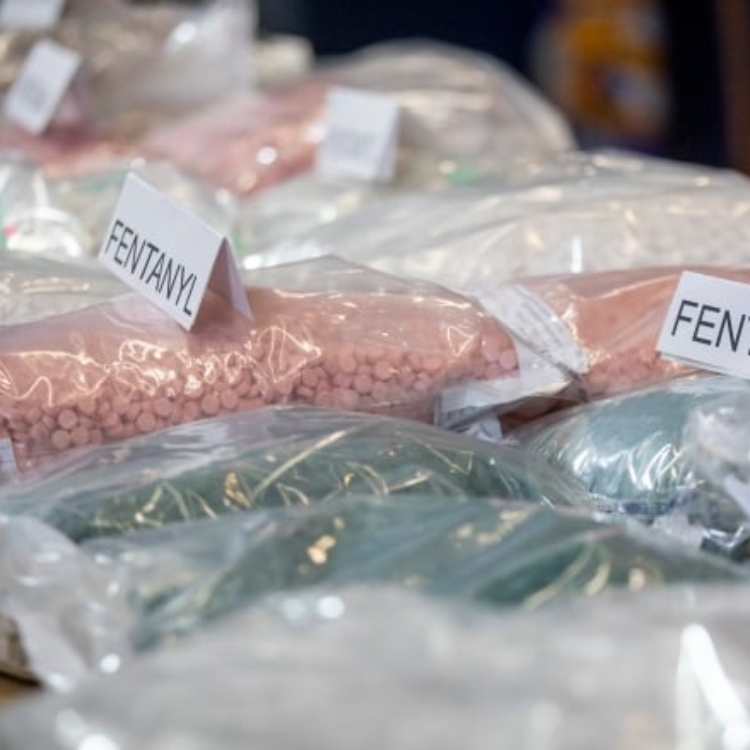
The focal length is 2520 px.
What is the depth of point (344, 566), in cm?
79.8
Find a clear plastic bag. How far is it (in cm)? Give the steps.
Pixel: (311, 556)
Endpoints: (4, 591), (742, 571)
Size in the image = √((742 − 4)² + (591 − 571)²) = 738 px
Physical size ≈ 23.4 cm
Depth = focal length × physical size / size in the image = 2520 × 23.4 / 738 = 79.9 cm
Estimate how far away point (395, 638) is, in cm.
72.5
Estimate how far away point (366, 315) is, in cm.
101.7
